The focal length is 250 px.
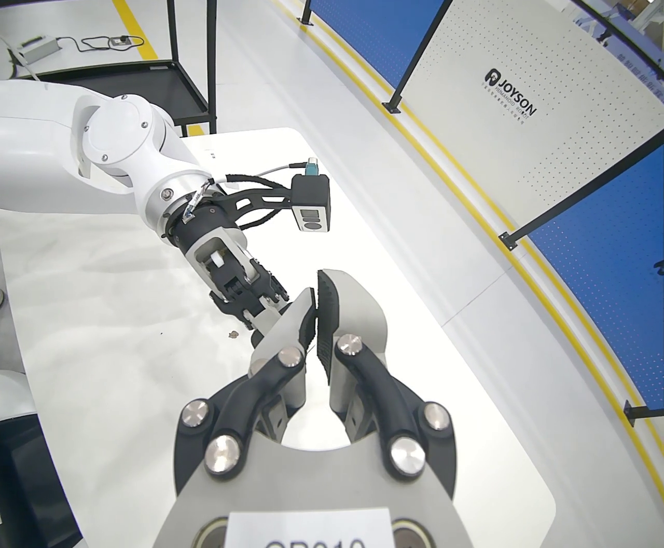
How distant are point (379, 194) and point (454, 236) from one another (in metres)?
0.582

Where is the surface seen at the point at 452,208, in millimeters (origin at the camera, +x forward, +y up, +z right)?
(1799, 486, 924)

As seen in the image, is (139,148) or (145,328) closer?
(139,148)

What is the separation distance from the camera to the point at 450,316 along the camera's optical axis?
1370 mm

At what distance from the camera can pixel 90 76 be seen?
0.809 m

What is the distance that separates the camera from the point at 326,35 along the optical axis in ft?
7.815

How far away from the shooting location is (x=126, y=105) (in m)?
0.215

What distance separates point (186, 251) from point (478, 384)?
1.683 ft

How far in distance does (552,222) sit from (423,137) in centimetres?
117.2

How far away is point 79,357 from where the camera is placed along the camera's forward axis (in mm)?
292

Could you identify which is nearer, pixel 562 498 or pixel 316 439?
pixel 316 439

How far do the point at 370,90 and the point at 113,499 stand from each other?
9.043ft

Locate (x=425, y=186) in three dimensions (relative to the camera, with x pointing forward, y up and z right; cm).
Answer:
(181.3, 65.0, 73.1)

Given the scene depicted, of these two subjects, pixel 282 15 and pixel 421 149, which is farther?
pixel 282 15

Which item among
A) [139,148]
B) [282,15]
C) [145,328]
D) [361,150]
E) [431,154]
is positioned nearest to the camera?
[139,148]

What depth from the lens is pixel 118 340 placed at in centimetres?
31.5

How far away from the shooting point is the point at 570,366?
1497 millimetres

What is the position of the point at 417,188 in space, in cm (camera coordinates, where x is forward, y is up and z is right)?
(177.3, 61.9, 65.3)

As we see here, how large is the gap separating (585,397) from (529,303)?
0.641 m

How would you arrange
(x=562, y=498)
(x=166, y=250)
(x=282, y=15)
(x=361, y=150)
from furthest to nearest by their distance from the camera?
(x=282, y=15) → (x=361, y=150) → (x=562, y=498) → (x=166, y=250)

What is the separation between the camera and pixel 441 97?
6.126 ft

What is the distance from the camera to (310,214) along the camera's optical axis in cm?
23.1

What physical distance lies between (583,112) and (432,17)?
48.40 inches
